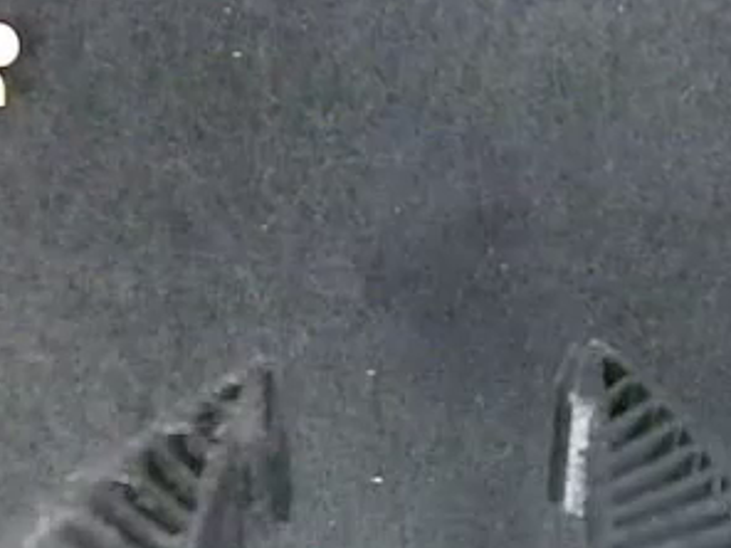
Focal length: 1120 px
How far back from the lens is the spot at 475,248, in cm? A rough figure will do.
Depth: 16 centimeters.
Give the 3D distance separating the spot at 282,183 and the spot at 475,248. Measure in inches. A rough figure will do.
About 1 inch apart.
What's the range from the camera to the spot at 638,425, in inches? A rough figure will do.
Looks like 5 inches.
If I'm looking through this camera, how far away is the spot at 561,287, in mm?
Its depth is about 162 millimeters.
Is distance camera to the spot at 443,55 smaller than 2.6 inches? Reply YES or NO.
NO
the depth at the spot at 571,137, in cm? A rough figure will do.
Approximately 16 centimeters.
